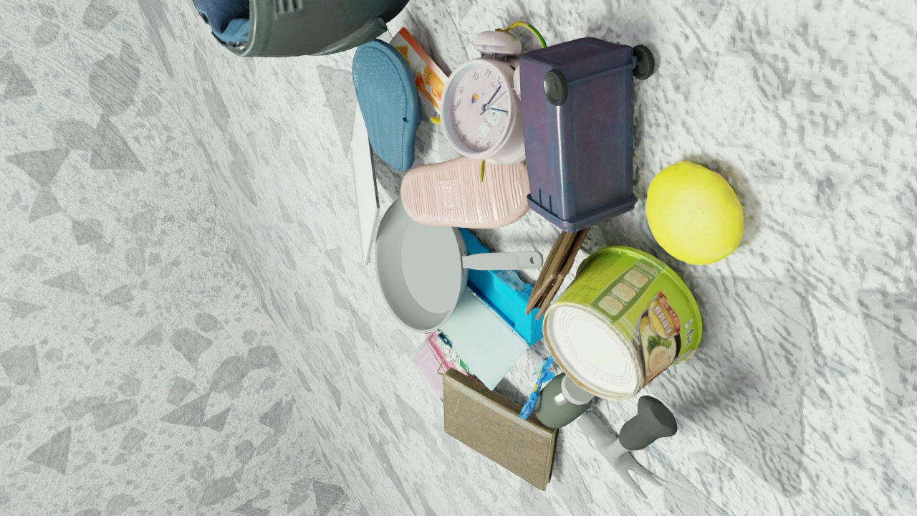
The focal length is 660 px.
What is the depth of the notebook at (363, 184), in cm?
105.9
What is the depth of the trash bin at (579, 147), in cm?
60.9
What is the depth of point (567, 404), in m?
0.849
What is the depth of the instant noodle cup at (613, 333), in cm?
66.7
